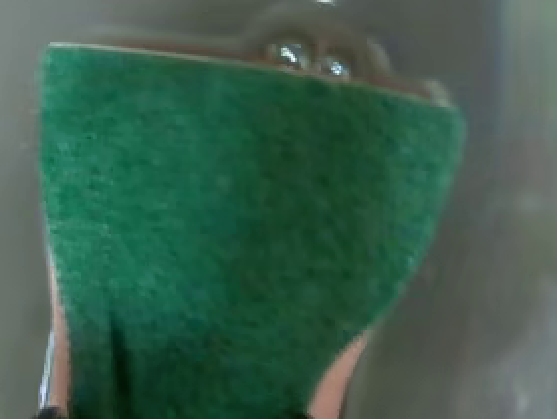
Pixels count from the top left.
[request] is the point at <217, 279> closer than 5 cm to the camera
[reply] No.
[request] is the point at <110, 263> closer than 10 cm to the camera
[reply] Yes.
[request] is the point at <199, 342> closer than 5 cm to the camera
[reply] No.
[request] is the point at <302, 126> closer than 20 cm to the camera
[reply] Yes.
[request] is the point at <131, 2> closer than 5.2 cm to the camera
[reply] No.
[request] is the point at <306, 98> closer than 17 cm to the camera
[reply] Yes.
